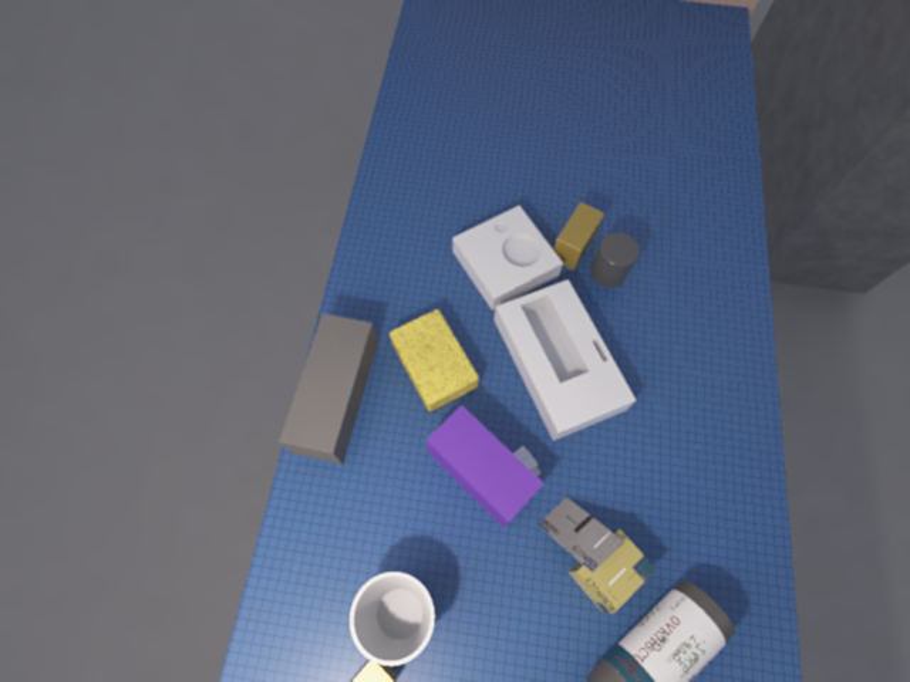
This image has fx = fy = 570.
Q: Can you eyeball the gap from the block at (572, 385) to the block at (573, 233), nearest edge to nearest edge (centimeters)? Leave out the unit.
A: 4.0
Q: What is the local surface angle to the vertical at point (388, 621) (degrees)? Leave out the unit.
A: 89
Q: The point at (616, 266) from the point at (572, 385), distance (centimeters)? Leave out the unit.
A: 17.0
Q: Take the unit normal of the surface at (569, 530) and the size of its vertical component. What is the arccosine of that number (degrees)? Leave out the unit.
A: 41
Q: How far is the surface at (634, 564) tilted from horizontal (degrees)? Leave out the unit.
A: 0
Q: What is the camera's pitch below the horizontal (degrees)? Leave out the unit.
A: 67
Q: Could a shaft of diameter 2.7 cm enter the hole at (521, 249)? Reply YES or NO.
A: YES
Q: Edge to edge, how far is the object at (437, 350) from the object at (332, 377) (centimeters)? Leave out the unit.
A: 1.9
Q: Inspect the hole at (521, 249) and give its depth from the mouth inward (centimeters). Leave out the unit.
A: 1.2
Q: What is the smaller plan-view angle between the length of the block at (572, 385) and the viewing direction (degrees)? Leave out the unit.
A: 23
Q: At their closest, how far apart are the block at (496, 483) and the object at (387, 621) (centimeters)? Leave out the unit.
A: 10.7
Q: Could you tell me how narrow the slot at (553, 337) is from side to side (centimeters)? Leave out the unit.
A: 4.0
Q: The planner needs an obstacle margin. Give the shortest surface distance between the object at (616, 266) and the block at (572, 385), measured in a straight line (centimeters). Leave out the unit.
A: 4.9
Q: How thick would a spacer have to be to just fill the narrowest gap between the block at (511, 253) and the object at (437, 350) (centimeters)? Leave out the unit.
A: 7.0
